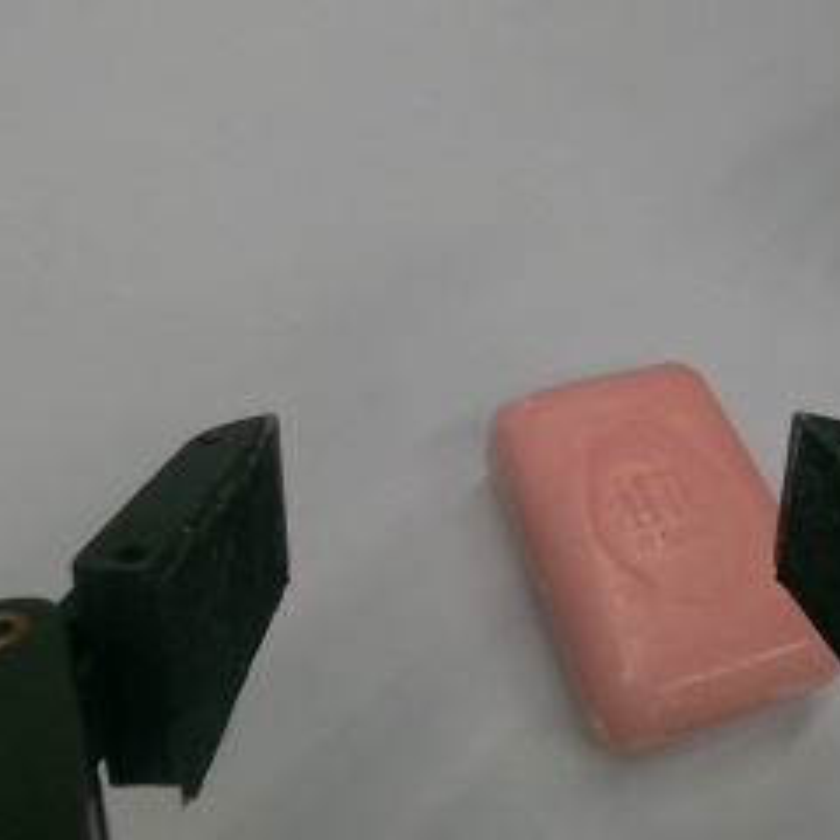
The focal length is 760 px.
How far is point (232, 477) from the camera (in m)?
0.084
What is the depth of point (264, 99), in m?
0.281
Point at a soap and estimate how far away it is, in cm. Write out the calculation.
Pixel: (659, 544)
Opposite edges: (587, 378), (721, 720)
Size in pixels = √((721 − 587)² + (720 − 378)²) = 367 px
Physical size ≈ 7.7 cm
Distance from the camera = focal length × physical size / size in pixels = 760 × 7.7 / 367 = 15.9 cm
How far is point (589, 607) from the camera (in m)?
0.146
